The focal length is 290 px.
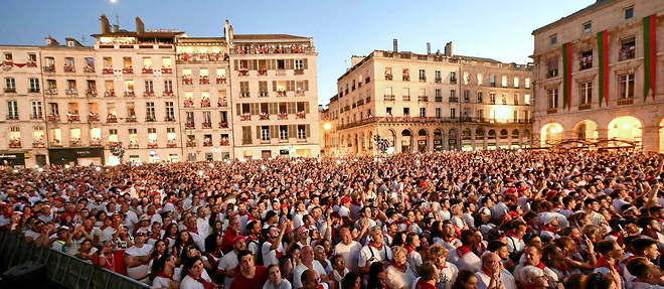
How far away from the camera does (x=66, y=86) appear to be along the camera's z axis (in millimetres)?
31734

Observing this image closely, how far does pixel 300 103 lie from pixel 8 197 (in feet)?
85.7

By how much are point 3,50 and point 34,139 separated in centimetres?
970

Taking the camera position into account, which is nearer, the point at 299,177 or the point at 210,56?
the point at 299,177

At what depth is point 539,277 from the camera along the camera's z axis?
10.8ft

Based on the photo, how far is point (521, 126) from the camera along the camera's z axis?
48.1 m

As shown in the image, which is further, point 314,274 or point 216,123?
point 216,123

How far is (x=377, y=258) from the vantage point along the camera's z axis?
4.59m

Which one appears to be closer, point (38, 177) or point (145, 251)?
point (145, 251)

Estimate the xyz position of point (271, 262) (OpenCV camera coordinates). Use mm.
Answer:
(-992, 1918, 4711)

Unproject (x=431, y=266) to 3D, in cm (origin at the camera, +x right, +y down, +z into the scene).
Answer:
(117, 144, 342)

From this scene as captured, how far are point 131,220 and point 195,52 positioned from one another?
31.0m

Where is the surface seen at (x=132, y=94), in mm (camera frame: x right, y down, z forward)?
(-22316, -5621, 32312)

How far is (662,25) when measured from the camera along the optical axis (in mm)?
24016

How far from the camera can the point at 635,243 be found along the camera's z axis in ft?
12.6

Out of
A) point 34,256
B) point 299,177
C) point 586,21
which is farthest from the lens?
point 586,21

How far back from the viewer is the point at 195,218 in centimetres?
593

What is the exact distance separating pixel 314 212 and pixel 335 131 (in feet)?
169

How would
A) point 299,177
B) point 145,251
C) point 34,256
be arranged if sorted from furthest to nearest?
point 299,177
point 34,256
point 145,251

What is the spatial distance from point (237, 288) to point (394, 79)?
134ft

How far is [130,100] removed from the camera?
32250 millimetres

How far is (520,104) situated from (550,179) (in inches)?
1743

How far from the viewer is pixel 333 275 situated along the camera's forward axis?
424 cm
